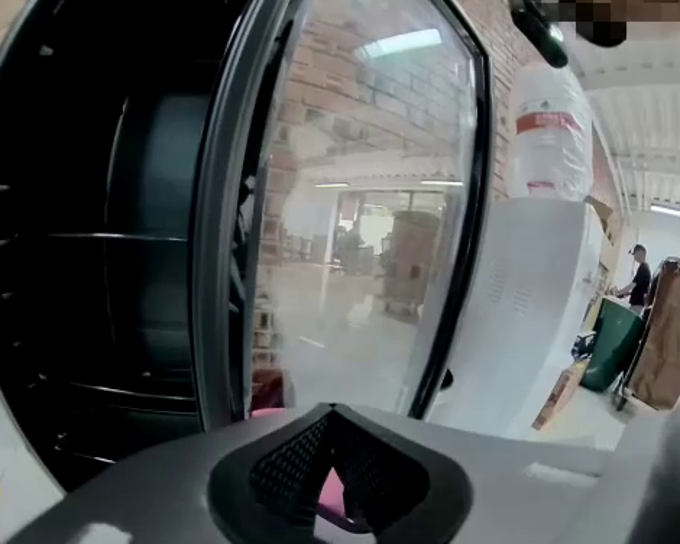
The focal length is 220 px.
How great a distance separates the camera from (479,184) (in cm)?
33.6

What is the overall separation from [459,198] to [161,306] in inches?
25.27

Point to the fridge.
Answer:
(86,262)

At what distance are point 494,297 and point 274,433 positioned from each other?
740 millimetres

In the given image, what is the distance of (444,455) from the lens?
52 mm

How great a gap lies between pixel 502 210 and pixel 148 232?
37.80 inches

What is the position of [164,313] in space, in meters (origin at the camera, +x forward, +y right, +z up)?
(0.415, -0.408, -0.087)

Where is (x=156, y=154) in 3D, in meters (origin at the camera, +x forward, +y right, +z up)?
(0.366, -0.391, 0.271)

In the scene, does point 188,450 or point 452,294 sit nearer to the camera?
point 188,450

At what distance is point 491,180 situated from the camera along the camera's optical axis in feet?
1.105

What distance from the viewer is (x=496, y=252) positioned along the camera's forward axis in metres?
0.611

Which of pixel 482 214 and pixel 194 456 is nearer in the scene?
pixel 194 456

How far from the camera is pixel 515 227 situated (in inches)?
22.52

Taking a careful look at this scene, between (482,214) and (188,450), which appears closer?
(188,450)

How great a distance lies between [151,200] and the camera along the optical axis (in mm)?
377

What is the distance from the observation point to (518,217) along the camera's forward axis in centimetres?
56.6

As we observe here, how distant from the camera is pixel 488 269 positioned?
628mm

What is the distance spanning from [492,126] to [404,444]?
0.472 meters
